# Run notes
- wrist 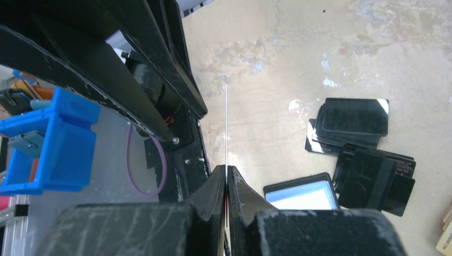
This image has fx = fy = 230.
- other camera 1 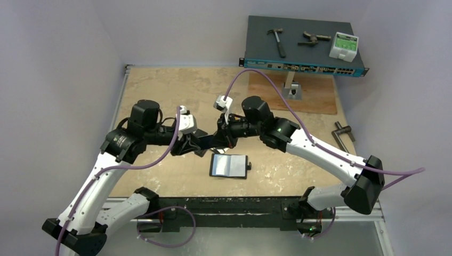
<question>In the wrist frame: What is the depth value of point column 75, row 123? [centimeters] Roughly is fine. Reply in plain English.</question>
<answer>Point column 75, row 123 sits 52 centimeters from the camera.</answer>
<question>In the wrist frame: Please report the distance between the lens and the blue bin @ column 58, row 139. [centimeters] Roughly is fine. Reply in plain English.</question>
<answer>From where the picture was taken, the blue bin @ column 58, row 139 is about 47 centimeters away.</answer>
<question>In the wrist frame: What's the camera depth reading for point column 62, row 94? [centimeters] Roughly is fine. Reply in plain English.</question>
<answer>Point column 62, row 94 appears at a camera distance of 49 centimeters.</answer>
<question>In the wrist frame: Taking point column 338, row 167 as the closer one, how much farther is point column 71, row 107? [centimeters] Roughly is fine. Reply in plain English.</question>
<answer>Point column 71, row 107 is more remote from the camera than point column 338, row 167 by 17 centimeters.</answer>
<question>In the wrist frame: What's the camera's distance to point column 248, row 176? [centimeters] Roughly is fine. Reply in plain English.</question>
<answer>The picture puts point column 248, row 176 at a depth of 40 centimeters.</answer>
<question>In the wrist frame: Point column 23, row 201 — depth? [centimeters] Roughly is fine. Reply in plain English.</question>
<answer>The distance between the lens and point column 23, row 201 is 59 centimeters.</answer>
